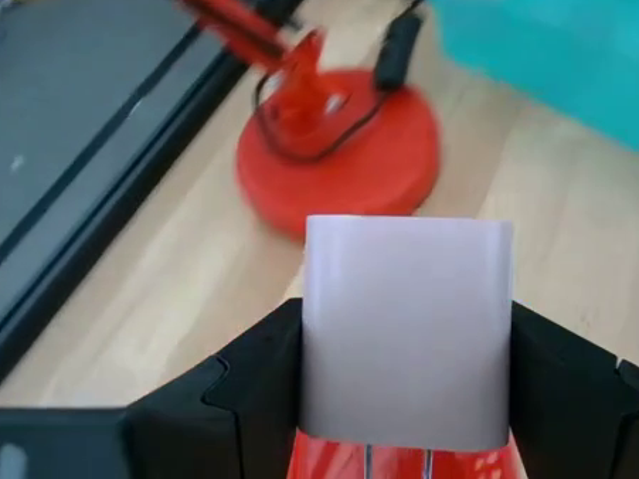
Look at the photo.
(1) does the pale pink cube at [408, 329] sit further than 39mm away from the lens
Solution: yes
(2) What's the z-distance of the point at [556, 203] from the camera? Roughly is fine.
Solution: 28cm
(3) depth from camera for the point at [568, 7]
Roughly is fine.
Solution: 38cm
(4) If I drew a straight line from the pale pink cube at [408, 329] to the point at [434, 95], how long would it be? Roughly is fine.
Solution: 31cm
